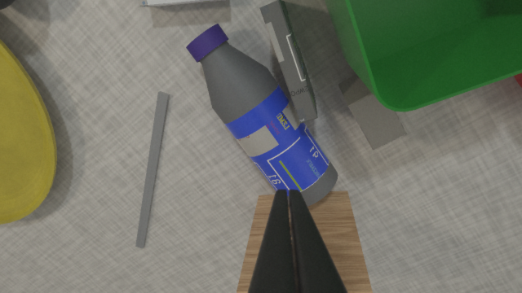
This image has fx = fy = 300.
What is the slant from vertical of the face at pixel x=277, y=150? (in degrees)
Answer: 83
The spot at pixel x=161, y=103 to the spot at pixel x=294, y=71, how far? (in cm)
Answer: 13.9
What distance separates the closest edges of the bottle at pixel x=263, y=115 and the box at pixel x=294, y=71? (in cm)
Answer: 0.4
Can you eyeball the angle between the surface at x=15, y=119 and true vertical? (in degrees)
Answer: 90
